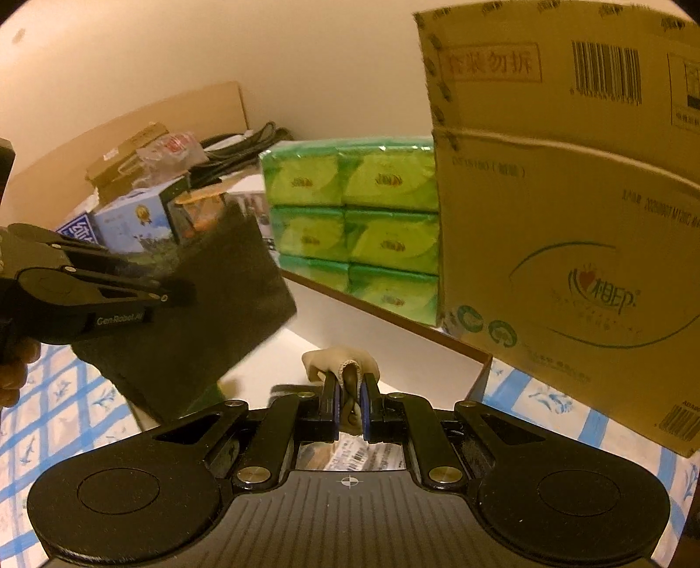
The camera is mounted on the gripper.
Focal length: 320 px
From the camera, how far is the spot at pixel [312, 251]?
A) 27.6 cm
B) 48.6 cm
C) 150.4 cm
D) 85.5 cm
B) 48.6 cm
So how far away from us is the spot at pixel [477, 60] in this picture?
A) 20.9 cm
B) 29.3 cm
A) 20.9 cm
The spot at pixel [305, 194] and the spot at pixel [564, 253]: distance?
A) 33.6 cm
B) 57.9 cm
A) 33.6 cm
